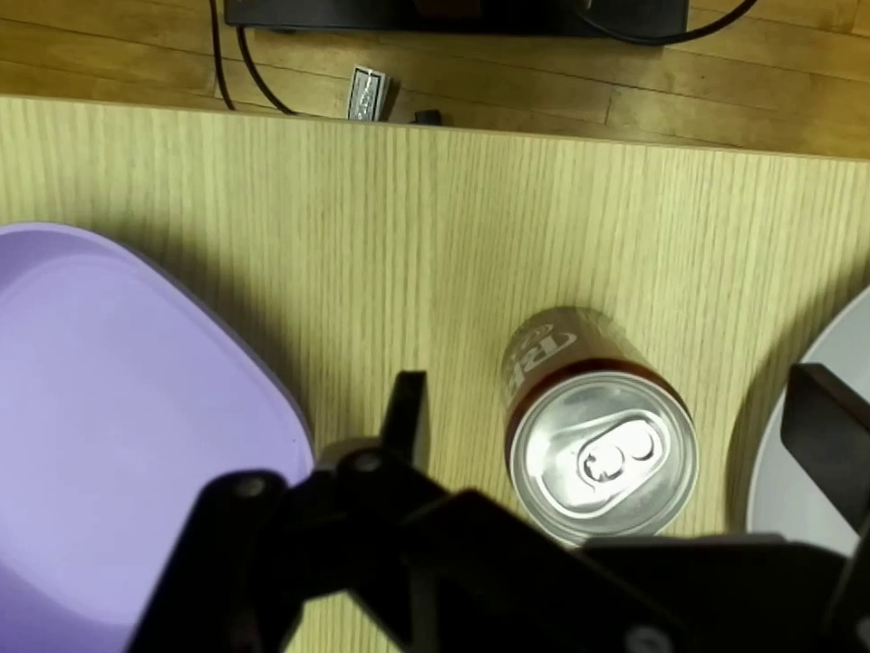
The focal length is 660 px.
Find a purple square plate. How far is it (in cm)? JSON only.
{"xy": [88, 397], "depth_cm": 29.8}
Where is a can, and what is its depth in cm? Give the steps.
Pixel: (599, 427)
Endpoints: (506, 434), (686, 409)
Size in the image = √((686 − 506)² + (434 − 409)²) = 182 px
Real size ≈ 5.1 cm
Depth = focal length × real size / size in the image = 660 × 5.1 / 182 = 18.5 cm
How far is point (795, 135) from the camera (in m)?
0.971
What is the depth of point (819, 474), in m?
0.143
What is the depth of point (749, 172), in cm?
27.7
